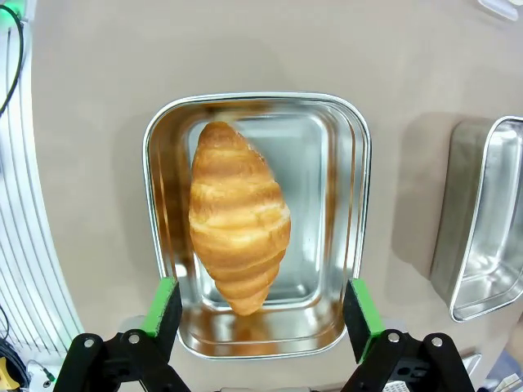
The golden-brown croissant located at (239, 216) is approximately 6.6 cm in width.
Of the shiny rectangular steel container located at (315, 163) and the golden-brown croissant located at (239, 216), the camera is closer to the golden-brown croissant.
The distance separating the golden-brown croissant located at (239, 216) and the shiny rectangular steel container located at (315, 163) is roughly 7.3 cm.
